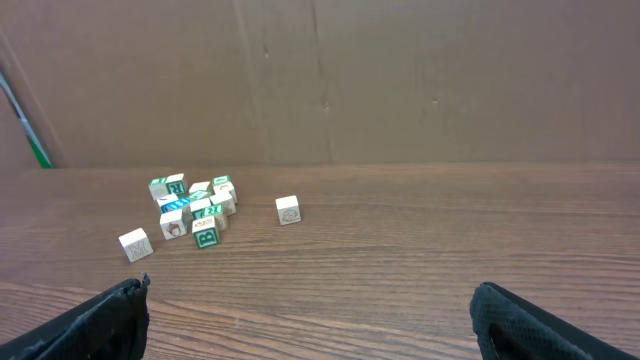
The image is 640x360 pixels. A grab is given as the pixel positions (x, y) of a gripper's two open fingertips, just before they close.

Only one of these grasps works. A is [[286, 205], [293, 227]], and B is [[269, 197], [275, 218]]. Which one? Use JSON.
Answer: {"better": "A", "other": "finger_hits_object"}

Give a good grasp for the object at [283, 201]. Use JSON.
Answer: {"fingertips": [[272, 219], [306, 212]]}

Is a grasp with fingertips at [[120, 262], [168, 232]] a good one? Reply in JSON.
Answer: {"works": false, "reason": "blocked"}

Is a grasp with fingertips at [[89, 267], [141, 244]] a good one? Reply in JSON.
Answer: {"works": false, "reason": "finger_hits_object"}

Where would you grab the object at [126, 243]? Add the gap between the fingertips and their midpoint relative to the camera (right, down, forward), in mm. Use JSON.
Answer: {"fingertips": [[112, 260], [161, 238]], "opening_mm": 65, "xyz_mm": [-250, 98, 450]}

